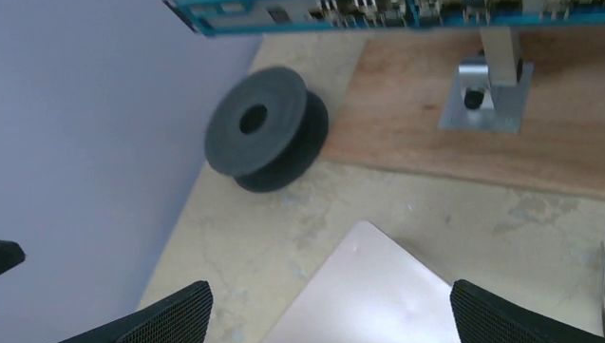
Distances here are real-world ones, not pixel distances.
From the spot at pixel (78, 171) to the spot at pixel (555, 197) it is 647 mm.
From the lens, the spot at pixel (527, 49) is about 506 mm away.
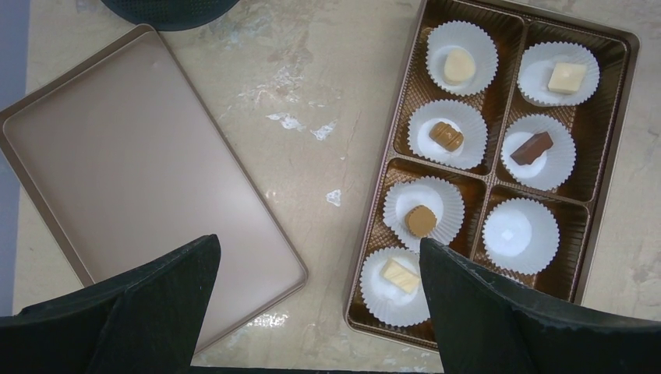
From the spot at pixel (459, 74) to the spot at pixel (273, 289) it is 290 mm.
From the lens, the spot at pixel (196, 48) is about 361 mm away.
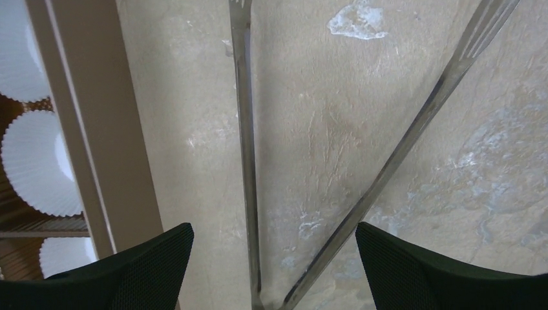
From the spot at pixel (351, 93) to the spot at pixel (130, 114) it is 148 mm.
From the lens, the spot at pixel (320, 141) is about 183 mm away.
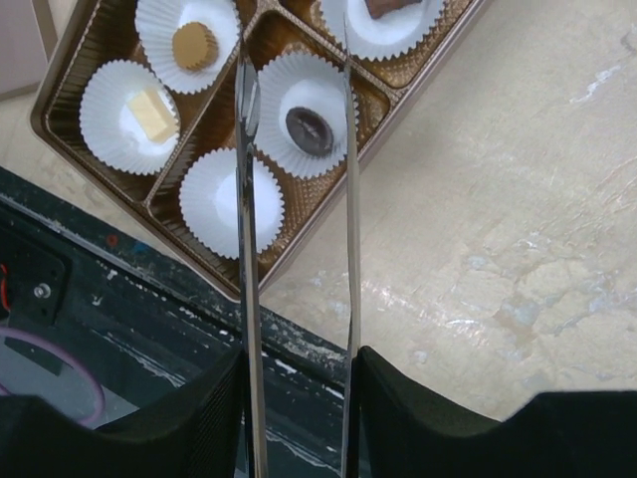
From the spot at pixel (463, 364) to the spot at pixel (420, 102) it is 185 mm.
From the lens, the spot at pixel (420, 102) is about 281 mm away.
